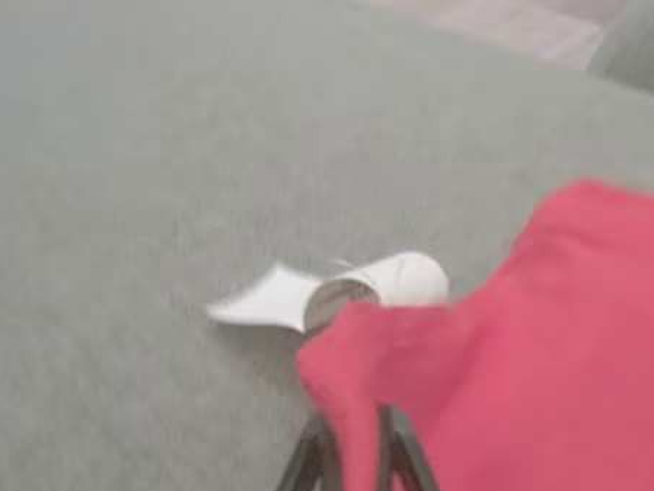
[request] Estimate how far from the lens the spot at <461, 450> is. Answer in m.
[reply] 0.132 m
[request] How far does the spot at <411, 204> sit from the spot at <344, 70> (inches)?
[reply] 3.8 in
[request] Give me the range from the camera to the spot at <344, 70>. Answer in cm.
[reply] 28.7 cm
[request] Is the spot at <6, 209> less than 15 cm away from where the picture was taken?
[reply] no
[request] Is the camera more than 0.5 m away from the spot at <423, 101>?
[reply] no
